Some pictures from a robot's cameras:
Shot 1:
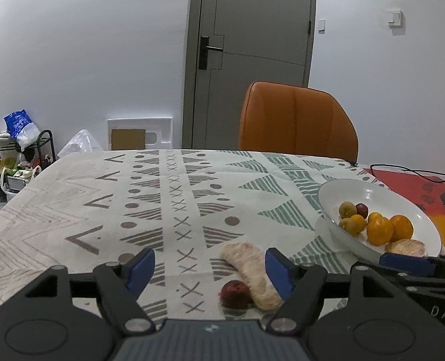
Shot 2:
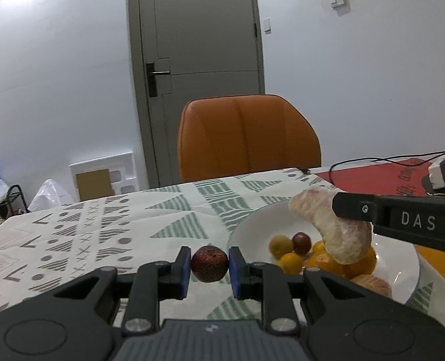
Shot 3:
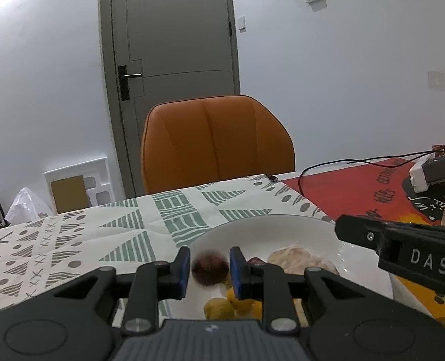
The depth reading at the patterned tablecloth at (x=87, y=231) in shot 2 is 0.342 m.
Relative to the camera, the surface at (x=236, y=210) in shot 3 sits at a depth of 0.382 m.
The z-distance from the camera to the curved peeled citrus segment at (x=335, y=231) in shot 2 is 0.163 m.
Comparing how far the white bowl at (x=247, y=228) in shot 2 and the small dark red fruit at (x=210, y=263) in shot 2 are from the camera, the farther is the white bowl.
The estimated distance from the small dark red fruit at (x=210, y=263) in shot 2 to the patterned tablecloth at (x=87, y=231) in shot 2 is 0.301 m.
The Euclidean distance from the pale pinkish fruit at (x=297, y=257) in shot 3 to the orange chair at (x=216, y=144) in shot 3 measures 0.595 m.
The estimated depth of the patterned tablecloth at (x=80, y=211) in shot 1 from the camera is 0.289 m.
